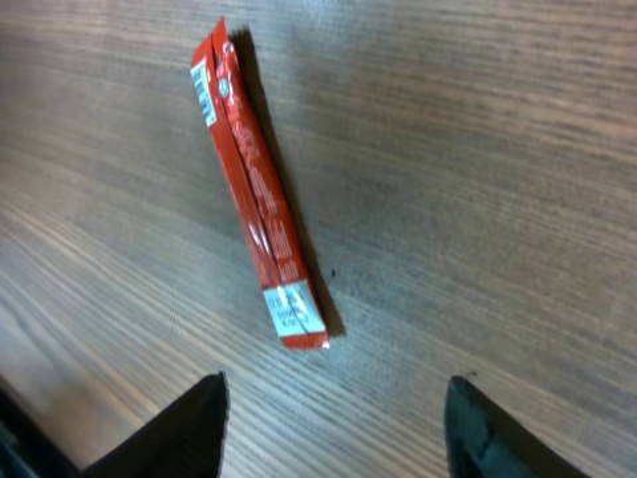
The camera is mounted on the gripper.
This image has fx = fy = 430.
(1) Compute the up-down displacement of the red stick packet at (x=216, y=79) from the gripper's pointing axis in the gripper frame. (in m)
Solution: 0.055 m up
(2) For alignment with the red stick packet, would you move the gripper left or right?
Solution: left
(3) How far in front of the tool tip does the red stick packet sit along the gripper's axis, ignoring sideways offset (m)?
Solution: about 0.140 m
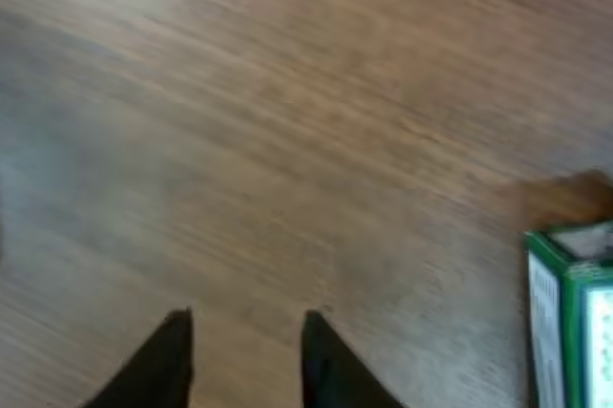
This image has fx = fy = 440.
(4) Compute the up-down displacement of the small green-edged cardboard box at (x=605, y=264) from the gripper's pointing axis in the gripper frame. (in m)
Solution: 0.009 m up
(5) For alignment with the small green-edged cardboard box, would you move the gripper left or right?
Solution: right
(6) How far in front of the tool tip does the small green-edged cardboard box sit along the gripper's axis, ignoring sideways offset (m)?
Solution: about 0.012 m
